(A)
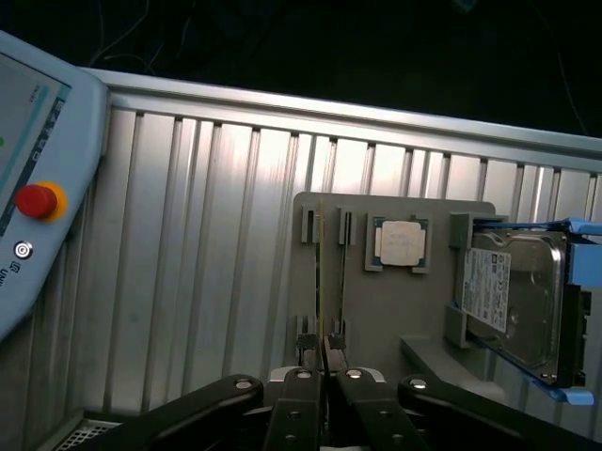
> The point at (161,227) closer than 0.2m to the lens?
No.
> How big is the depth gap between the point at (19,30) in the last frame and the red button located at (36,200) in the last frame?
~0.883m.
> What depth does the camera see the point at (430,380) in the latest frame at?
~0.103m.
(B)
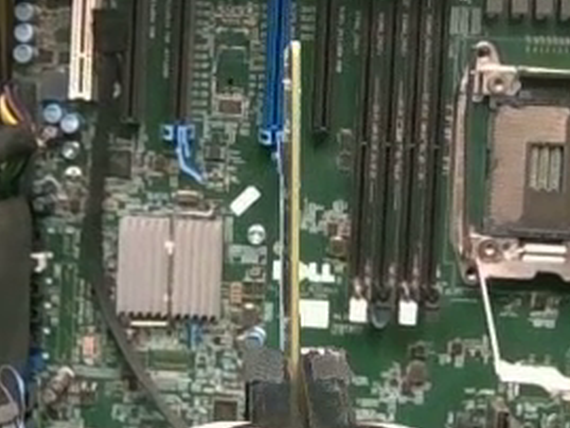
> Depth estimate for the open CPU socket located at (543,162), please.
~0.358m.
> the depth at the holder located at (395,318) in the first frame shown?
~0.378m.
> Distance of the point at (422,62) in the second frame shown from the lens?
~0.352m.
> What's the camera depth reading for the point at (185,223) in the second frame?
~0.356m.
